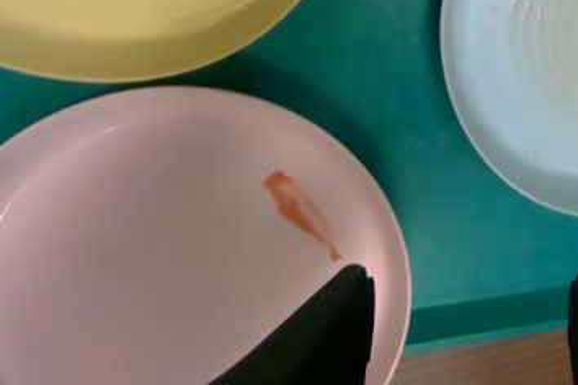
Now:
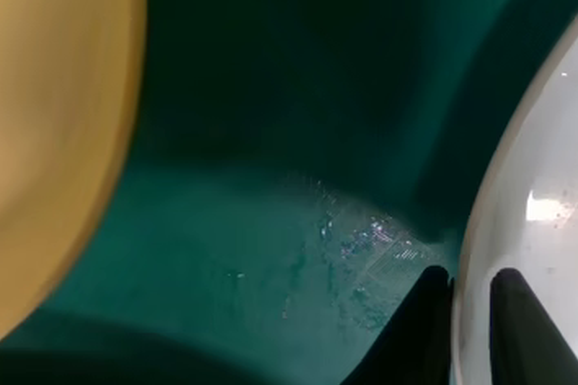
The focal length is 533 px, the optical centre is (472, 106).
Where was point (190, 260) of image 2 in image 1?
[323, 40]
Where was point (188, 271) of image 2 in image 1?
[321, 46]
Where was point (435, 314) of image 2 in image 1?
on the gripper
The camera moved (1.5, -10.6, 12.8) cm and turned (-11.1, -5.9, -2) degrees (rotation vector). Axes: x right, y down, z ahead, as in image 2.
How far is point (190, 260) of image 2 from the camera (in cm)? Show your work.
In image 1: (323, 40)
Lens distortion: small
Without the rotation = (323, 40) rotated by (11.1, 5.9, 2) degrees = (380, -70)
Shift in y = -70 - 260 = -330 px
Pixels from centre = -70 - 106 = -176 px
Depth = (focal length × move down - pixels from centre × move ahead) / shift = (533 × (-10.6) - (-176) × 12.8) / (-330) = (-5649.8 - (-2252.8)) / (-330) = -3397 / (-330) = 10.3 cm
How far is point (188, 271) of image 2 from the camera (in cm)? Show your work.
In image 1: (321, 46)
Lens distortion: small
Without the rotation = (321, 46) rotated by (11.1, 5.9, 2) degrees = (378, -64)
Shift in y = -64 - 271 = -335 px
Pixels from centre = -64 - 106 = -170 px
Depth = (focal length × move down - pixels from centre × move ahead) / shift = (533 × (-10.6) - (-170) × 12.8) / (-335) = (-5649.8 - (-2176)) / (-335) = -3473.8 / (-335) = 10.4 cm
